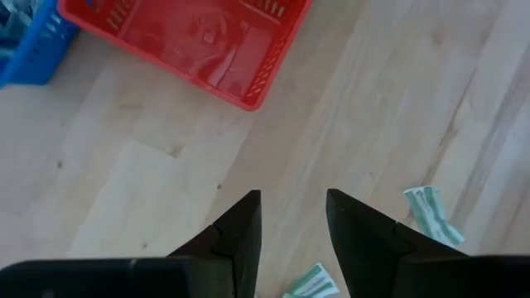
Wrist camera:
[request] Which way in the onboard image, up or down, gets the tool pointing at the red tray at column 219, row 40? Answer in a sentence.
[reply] In this camera frame, the fingers aim at the red tray at column 219, row 40 once they move up.
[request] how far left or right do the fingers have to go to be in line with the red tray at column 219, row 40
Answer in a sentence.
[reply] Taken left-right from the claw, the red tray at column 219, row 40 is located 5.5 centimetres left.
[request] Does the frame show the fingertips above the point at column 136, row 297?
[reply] Yes.
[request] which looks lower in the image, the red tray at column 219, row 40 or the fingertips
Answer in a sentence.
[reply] The fingertips are lower in the image.
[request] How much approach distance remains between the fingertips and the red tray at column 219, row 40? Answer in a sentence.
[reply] Only counting the approach direction, the red tray at column 219, row 40 is forward of the fingertip plane by 17.1 centimetres.
